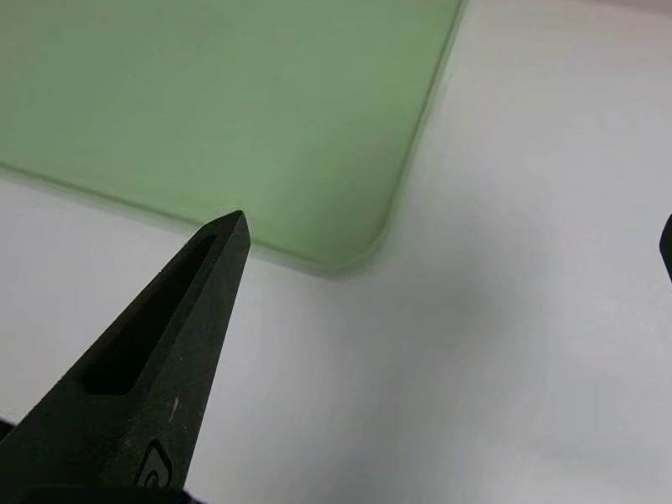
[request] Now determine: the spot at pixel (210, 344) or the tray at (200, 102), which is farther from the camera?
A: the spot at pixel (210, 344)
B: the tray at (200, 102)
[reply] B: the tray at (200, 102)
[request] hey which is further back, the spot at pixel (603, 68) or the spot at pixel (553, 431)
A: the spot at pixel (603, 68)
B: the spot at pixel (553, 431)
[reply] A: the spot at pixel (603, 68)
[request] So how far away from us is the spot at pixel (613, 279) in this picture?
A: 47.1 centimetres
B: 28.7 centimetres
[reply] B: 28.7 centimetres
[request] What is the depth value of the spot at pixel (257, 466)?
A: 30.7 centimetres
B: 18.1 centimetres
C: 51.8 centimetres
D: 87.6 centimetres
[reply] A: 30.7 centimetres
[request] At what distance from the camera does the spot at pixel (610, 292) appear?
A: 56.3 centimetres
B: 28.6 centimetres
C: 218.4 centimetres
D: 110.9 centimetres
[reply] B: 28.6 centimetres
